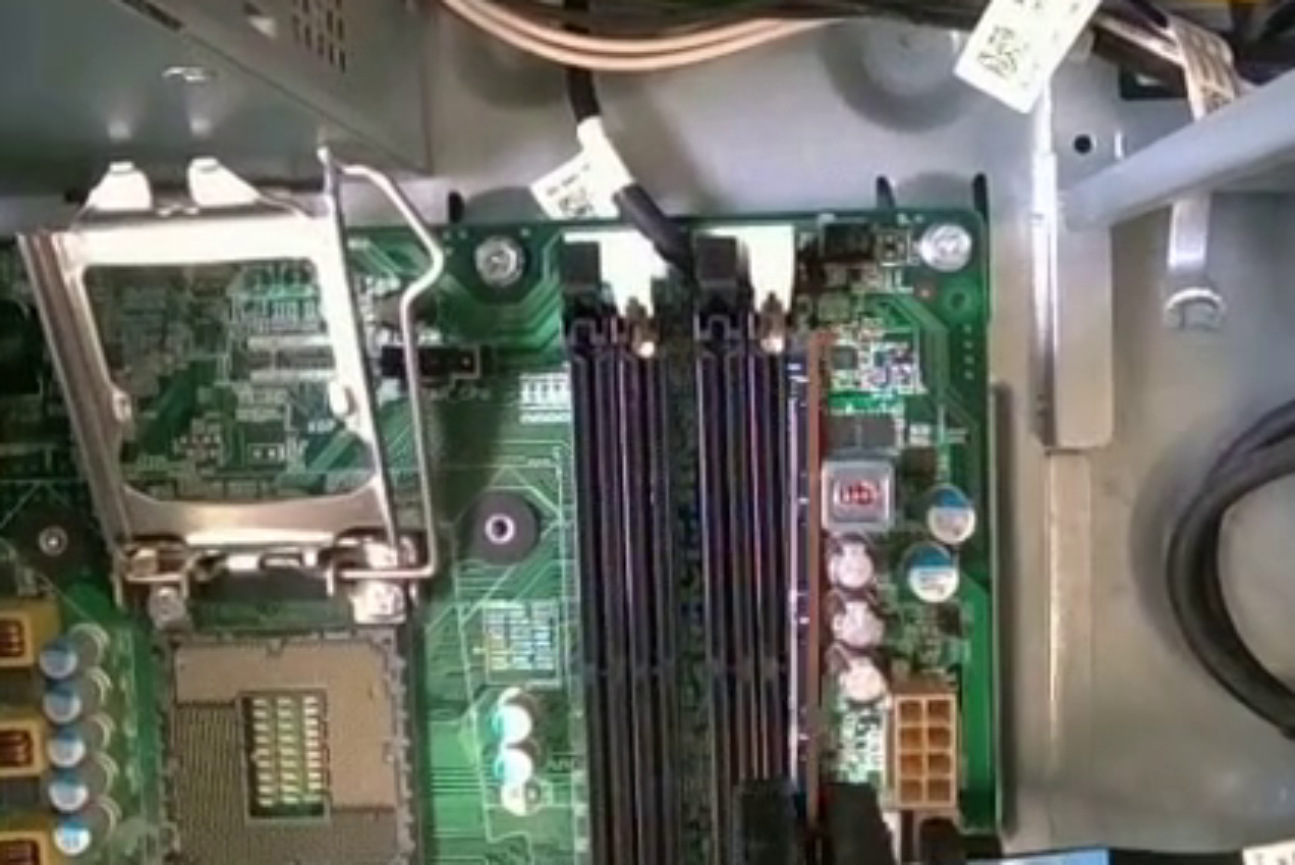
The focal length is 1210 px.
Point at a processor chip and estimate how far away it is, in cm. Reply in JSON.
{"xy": [285, 728], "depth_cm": 19.9}
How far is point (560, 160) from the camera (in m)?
0.201
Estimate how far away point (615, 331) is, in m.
0.188
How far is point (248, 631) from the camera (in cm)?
19.8
